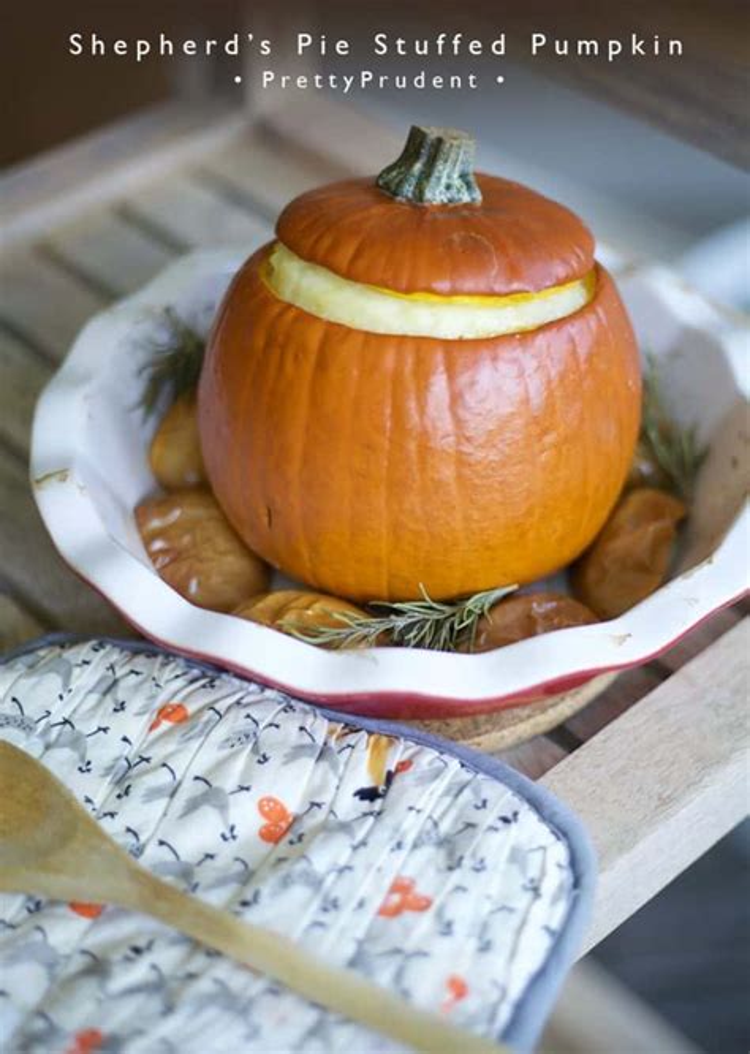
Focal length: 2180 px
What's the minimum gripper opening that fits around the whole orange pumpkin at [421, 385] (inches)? It measures about 6.4 in.
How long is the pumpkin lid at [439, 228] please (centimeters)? Estimated 11.1 cm.
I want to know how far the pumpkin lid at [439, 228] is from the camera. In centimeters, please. Roughly 77.6 cm from the viewpoint.
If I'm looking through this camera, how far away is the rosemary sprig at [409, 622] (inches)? Looks like 31.6 in.
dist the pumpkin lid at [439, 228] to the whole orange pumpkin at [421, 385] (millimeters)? Roughly 58 mm.
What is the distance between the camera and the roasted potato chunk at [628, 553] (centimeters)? Roughly 84.6 cm.
